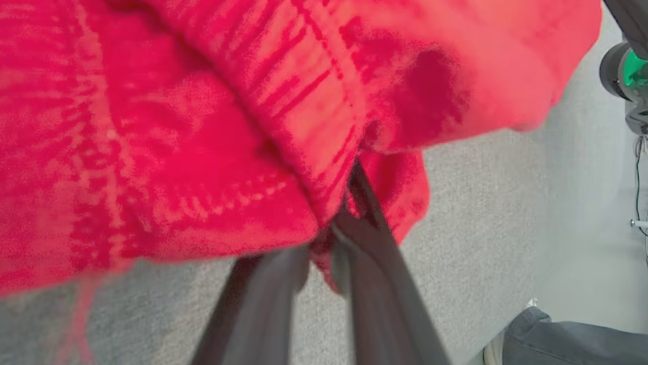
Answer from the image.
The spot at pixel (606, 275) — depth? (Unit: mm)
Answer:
I'd estimate 1825 mm.
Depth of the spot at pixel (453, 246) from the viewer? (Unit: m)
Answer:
0.229 m from the camera.
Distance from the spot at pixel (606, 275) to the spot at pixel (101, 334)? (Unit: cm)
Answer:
About 209.1 cm apart.
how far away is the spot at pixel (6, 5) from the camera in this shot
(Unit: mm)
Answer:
The spot at pixel (6, 5) sits about 75 mm away.
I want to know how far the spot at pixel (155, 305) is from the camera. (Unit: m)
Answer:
Close to 0.114 m.
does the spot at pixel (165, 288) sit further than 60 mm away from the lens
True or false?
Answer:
true
